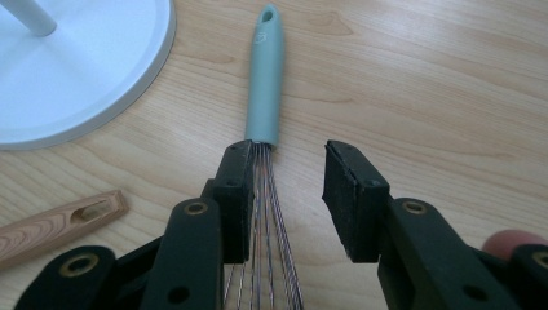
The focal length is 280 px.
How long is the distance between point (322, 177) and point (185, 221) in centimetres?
13.5

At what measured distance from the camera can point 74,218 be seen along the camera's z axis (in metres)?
0.172

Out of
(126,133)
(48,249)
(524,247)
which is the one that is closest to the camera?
(524,247)

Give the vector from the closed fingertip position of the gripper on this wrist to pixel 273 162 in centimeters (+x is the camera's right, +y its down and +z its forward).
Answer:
(-0.9, -0.1, 8.3)

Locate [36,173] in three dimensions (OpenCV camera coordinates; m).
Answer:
(-0.169, 0.014, 0.199)

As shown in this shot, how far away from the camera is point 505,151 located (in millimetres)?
191

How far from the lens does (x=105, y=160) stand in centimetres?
20.1

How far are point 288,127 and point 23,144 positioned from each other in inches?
7.47

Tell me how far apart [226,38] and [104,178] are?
14.6 centimetres

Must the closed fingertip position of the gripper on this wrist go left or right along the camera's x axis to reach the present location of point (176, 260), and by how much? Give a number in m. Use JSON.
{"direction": "left", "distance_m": 0.028}

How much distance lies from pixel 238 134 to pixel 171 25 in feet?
0.376

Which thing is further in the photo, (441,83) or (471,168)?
(441,83)

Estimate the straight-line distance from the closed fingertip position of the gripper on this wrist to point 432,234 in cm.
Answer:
5.9

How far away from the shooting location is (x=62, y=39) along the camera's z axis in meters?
0.229

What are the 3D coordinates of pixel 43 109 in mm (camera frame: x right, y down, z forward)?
(-170, -34, 206)

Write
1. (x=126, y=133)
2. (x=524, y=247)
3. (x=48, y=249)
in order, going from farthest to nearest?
(x=126, y=133), (x=48, y=249), (x=524, y=247)

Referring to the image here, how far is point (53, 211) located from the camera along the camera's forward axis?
0.171m

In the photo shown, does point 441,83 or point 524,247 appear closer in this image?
point 524,247

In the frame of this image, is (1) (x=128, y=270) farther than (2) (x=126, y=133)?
No

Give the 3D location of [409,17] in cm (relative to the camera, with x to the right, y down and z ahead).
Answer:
(11.5, -11.6, 23.6)

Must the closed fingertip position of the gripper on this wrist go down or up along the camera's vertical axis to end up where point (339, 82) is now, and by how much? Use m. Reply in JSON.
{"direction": "up", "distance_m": 0.063}

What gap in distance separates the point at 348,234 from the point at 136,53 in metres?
0.216

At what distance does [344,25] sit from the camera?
236 mm

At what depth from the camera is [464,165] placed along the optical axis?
188mm

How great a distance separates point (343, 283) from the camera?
6.55 inches

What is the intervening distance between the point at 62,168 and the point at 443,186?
0.264m

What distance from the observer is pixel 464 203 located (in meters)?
0.180
